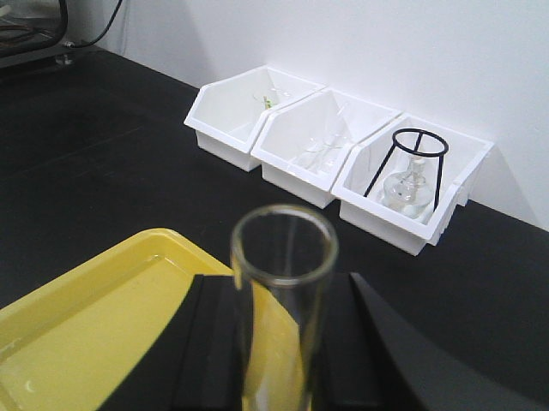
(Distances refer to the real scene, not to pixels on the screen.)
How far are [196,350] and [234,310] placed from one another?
14mm

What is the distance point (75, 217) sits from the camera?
0.626 meters

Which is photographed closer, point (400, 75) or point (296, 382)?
point (296, 382)

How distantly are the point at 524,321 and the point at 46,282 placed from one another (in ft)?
1.951

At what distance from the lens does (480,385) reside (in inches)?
2.70

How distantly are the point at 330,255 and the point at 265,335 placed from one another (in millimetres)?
22

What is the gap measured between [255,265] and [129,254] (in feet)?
1.610

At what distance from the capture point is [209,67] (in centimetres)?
102.1

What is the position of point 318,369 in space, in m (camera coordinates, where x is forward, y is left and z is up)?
(0.087, -0.009, -0.037)

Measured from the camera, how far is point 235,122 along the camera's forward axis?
875mm

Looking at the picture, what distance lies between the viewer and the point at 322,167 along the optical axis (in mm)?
791

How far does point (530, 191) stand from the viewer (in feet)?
2.268

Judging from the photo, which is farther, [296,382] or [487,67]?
[487,67]

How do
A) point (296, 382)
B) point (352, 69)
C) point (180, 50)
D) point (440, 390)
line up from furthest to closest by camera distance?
point (180, 50) → point (352, 69) → point (296, 382) → point (440, 390)

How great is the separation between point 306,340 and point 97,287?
1.596 feet

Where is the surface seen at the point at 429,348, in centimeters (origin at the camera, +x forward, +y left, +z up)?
(8.0, -2.9, -3.0)

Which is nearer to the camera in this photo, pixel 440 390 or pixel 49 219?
pixel 440 390

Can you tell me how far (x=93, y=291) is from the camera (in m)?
0.508

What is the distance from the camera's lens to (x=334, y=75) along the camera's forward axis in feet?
2.696

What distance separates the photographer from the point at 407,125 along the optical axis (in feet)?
2.441

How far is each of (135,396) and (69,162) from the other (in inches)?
29.87

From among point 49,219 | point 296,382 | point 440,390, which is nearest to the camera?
point 440,390

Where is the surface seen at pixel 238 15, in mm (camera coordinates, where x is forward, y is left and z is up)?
(903, 76, 368)
